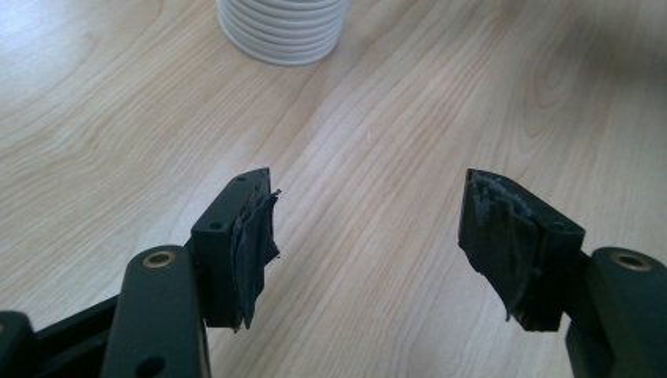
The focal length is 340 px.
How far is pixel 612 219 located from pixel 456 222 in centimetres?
10.5

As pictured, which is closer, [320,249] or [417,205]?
[320,249]

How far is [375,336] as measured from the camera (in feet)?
0.476

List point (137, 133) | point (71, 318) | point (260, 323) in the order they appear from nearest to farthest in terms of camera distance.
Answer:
point (71, 318)
point (260, 323)
point (137, 133)

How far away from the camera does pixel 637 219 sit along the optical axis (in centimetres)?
20.5

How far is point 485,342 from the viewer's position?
0.154 metres

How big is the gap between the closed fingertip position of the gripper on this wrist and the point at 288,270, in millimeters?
57

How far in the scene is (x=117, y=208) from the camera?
143 mm

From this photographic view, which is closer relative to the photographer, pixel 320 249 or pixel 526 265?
pixel 526 265

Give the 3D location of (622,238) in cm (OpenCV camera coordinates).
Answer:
(16.7, 2.9, 19.6)

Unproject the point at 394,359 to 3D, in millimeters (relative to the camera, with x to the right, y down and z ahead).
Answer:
(25, 72, 143)

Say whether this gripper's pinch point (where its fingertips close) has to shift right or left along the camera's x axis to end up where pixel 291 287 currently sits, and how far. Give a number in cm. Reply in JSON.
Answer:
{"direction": "left", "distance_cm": 2.8}

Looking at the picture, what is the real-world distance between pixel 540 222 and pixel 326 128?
126 millimetres

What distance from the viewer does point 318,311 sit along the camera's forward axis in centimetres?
14.4

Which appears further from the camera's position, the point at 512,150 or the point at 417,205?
the point at 512,150

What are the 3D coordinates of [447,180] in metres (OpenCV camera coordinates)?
(0.062, -0.005, 0.185)

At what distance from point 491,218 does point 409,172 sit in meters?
0.096

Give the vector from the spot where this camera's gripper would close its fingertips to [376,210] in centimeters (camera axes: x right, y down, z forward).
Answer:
(1.1, 0.8, 5.7)

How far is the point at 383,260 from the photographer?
0.159 metres

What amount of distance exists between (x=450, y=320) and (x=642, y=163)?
18.5 centimetres

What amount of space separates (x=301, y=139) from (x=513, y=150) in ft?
0.421

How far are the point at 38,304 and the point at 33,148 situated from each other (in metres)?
0.067

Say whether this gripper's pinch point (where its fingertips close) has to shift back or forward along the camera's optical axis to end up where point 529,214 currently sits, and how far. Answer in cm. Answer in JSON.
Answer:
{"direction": "back", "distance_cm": 3.6}

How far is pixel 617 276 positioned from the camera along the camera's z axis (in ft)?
0.203

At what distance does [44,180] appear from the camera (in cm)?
14.1

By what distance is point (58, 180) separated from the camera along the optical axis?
14.2cm

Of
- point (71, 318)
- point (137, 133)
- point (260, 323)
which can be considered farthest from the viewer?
point (137, 133)
